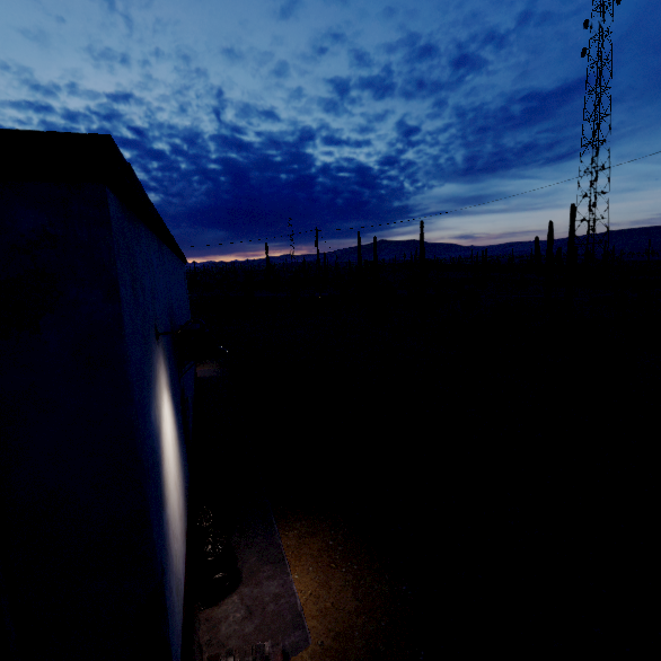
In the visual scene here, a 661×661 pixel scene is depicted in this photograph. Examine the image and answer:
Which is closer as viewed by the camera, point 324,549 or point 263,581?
point 263,581

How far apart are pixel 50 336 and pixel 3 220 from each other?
72cm

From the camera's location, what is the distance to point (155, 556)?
8.64ft

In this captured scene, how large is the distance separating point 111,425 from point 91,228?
1.30 m

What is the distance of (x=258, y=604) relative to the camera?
15.3ft

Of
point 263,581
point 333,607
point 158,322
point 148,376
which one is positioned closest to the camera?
point 148,376

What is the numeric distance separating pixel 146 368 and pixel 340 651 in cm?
381

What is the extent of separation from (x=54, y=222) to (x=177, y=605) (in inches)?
138

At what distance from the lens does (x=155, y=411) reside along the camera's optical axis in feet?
10.8

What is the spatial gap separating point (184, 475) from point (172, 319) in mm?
2480

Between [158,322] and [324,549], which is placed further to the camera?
[324,549]

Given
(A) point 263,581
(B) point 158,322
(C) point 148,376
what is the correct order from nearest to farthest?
(C) point 148,376
(B) point 158,322
(A) point 263,581

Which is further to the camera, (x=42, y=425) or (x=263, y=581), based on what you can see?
(x=263, y=581)

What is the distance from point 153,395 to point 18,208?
1.81m

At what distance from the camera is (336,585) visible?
16.2 feet

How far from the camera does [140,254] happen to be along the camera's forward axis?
3.37 m

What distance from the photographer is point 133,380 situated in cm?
249

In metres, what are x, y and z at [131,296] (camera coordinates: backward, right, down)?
(-2.72, -1.52, -0.26)

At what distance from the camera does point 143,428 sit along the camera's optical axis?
2678mm

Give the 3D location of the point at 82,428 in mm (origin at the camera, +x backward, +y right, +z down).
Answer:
(-2361, -1640, 645)

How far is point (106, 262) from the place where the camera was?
2279mm

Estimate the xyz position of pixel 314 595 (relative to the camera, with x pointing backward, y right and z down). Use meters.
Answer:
(-4.80, -0.22, 3.48)

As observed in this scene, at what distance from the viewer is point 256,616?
4507 millimetres
